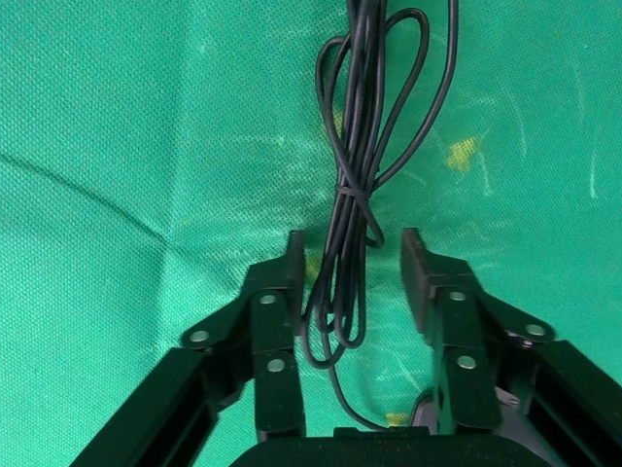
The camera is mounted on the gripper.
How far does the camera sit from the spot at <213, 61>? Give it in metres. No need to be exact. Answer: 0.15m
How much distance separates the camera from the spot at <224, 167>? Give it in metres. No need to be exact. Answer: 0.16m
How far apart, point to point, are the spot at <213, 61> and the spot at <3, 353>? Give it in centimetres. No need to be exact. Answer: 13cm
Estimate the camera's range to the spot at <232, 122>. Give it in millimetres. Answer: 152mm
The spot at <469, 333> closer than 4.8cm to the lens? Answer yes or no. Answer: No
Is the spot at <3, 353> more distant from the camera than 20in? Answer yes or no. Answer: No
